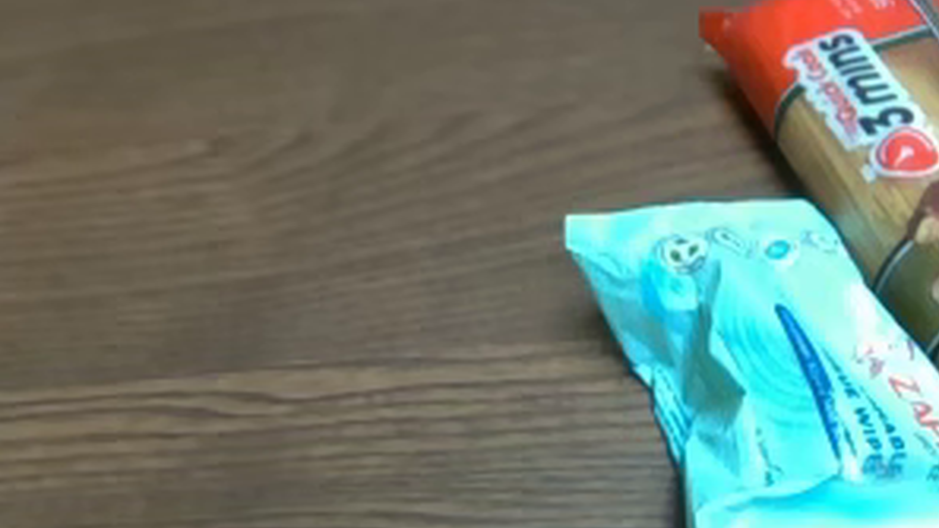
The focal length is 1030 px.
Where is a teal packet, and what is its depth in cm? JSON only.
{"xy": [852, 504], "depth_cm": 23.4}
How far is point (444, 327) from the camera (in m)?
0.317
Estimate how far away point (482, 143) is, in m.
0.381
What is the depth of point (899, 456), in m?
0.234
